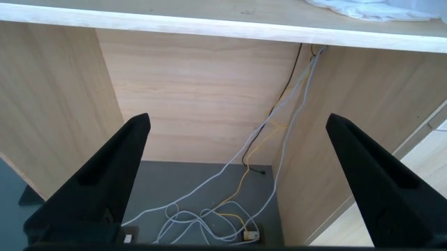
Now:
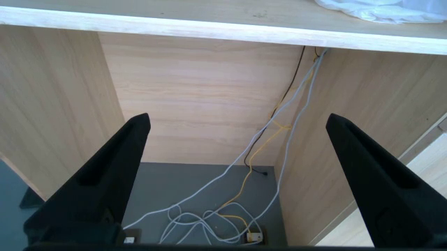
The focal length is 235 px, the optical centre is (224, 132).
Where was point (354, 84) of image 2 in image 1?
[348, 82]
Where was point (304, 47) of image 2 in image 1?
[299, 46]
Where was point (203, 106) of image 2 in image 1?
[201, 105]
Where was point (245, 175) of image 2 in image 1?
[242, 174]
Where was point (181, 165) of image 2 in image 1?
[179, 164]
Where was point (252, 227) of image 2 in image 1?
[249, 226]
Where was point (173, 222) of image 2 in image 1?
[170, 220]
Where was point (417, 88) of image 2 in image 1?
[408, 86]
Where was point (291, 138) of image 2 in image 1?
[288, 137]
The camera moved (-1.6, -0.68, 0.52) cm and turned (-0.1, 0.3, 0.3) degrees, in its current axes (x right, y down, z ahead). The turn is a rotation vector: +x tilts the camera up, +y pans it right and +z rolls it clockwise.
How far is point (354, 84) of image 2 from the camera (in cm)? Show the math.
In image 1: (348, 82)
Lens distortion: small
With the camera's turn undone = (348, 82) rotated by (0.1, -0.3, -0.3) degrees = (346, 81)
Shift in x = 346 - 354 = -8 px, too small to triangulate
Depth by eye ≈ 59.2 cm
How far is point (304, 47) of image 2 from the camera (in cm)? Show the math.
In image 1: (299, 46)
Lens distortion: small
With the camera's turn undone = (299, 46) rotated by (0.1, -0.3, -0.3) degrees = (297, 45)
Shift in x = 297 - 304 = -7 px, too small to triangulate
Depth by eye ≈ 74.0 cm
